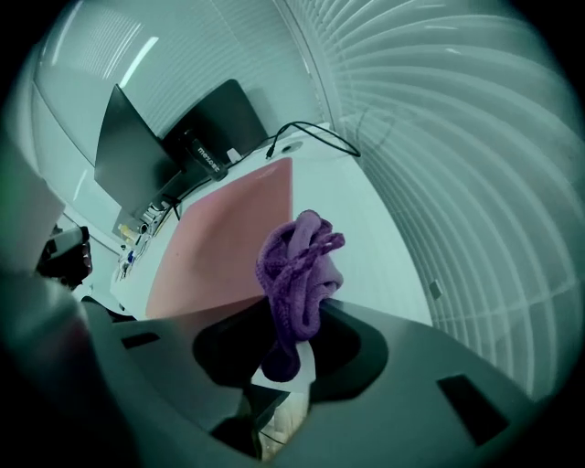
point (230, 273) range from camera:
0.198 m.
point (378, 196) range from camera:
0.174 m.
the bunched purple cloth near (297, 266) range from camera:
0.089 m.
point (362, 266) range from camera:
0.137 m.
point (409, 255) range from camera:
0.123 m.
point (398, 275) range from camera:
0.118 m.
